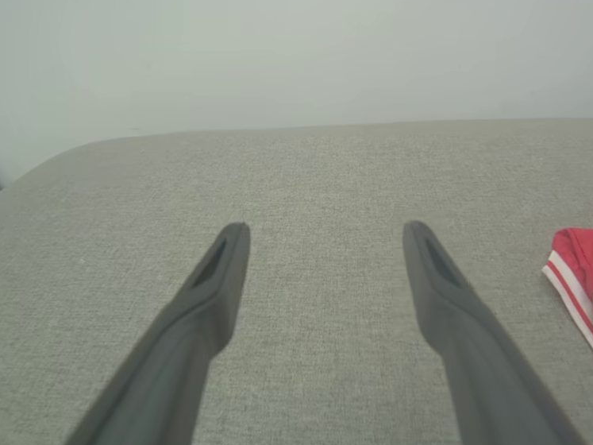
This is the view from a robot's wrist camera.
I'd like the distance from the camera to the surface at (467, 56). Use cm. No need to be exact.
57 centimetres

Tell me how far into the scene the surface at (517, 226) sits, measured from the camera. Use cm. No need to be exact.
26 centimetres

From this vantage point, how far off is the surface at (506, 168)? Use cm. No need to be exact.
32 centimetres

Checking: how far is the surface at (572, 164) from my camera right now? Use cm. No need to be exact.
31 centimetres

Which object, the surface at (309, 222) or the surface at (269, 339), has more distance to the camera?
The surface at (309, 222)

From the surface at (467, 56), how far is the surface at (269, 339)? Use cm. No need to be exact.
55 centimetres

